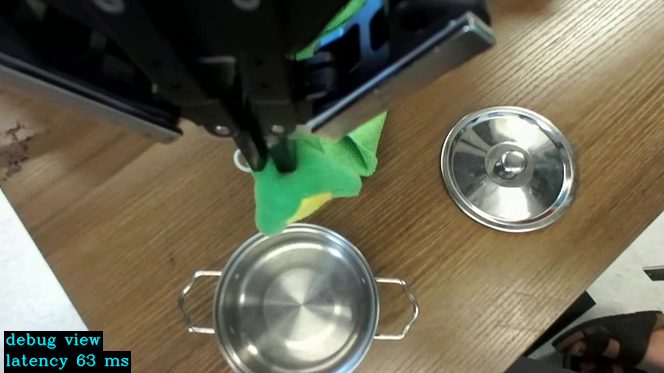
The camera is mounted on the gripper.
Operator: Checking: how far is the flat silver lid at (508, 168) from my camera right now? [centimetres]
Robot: 28.2 centimeters
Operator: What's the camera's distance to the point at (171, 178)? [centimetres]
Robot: 29.2 centimeters
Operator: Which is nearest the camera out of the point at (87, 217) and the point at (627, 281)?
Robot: the point at (87, 217)
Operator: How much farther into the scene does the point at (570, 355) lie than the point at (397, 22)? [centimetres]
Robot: 69.3 centimeters
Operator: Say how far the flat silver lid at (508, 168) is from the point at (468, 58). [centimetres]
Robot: 21.7 centimeters
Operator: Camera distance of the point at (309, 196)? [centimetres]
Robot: 17.4 centimeters
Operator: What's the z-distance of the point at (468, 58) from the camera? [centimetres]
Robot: 9.0 centimeters
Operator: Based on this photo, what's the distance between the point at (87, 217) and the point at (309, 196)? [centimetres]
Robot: 20.5 centimeters
